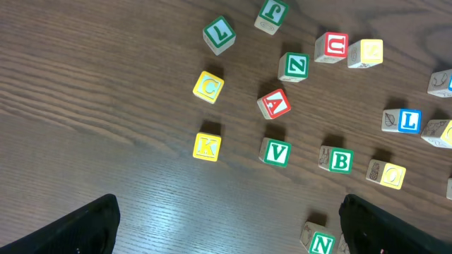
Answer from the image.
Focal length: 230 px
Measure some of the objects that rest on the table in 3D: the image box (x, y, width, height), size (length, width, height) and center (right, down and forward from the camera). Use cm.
1. green letter block: [203, 16, 33, 39], [3.3, 3.3, 3.1], [-0.9, -11.2, 29.1] cm
2. green letter block: [278, 52, 31, 30], [3.2, 3.1, 3.1], [8.5, -7.6, 29.7] cm
3. green letter block: [259, 138, 32, 29], [3.3, 3.1, 3.1], [6.1, 3.2, 29.8] cm

